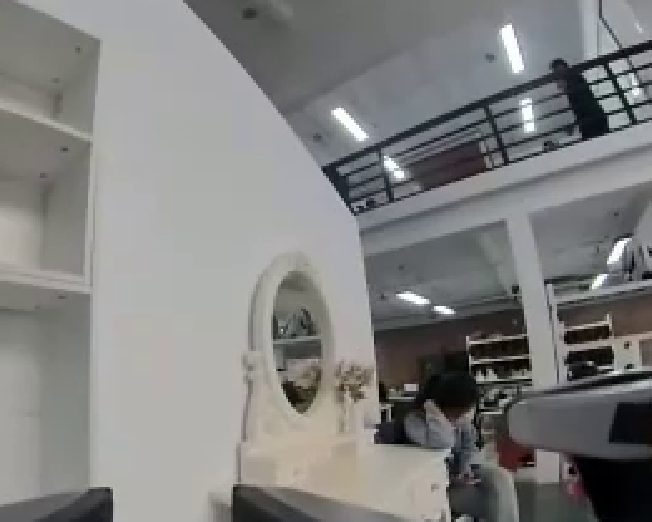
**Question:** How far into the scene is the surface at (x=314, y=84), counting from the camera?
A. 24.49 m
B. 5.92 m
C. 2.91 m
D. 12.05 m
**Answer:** B. 5.92 m

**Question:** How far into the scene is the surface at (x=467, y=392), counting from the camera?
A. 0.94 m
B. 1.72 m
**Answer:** B. 1.72 m

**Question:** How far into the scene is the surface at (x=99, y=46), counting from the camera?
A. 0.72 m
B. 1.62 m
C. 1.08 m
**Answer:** A. 0.72 m

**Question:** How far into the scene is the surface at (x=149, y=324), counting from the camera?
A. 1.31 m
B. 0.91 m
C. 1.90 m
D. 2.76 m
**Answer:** B. 0.91 m

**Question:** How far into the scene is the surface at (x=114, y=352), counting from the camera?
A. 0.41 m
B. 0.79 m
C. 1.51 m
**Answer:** B. 0.79 m

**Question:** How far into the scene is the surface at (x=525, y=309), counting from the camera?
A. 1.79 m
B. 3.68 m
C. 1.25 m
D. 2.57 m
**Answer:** B. 3.68 m

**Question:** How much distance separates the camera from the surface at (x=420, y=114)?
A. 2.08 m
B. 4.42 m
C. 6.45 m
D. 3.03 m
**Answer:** C. 6.45 m

